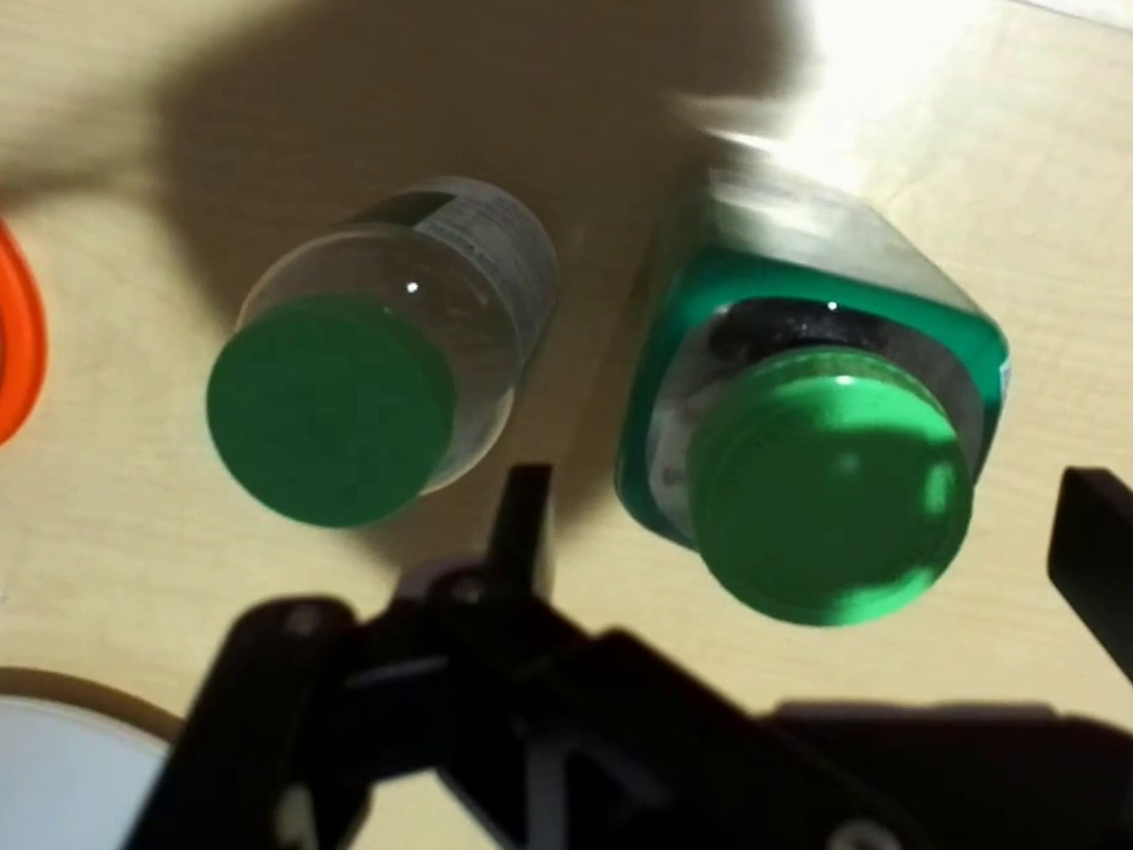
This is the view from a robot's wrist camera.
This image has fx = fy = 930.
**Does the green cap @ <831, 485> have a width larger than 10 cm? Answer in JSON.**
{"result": false}

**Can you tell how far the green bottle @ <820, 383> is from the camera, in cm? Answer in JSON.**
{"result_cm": 17.1}

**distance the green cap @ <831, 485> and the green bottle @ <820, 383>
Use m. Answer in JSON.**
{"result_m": 0.019}

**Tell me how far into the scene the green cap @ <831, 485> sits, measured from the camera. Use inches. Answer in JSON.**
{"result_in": 6.8}

